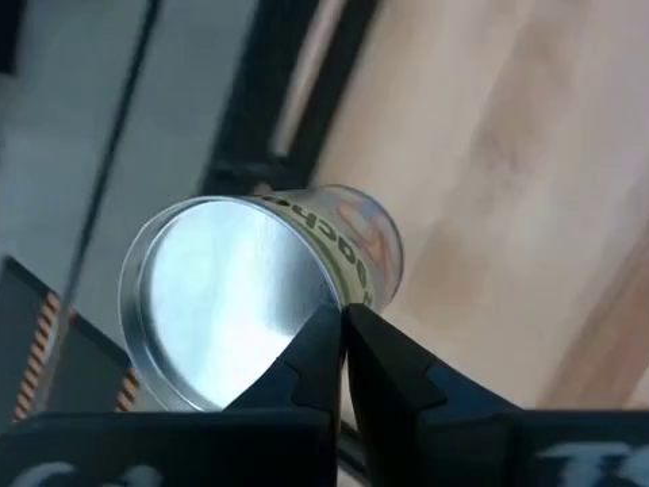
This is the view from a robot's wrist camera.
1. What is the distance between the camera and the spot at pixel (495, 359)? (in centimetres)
About 27.0 centimetres.
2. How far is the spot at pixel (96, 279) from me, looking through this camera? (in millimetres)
About 1691 millimetres.
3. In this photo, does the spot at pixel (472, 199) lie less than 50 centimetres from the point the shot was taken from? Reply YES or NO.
YES.
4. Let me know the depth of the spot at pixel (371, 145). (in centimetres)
About 31.3 centimetres.
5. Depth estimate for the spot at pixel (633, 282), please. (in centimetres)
About 24.1 centimetres.
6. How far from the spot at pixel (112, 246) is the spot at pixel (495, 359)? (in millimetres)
About 1667 millimetres.
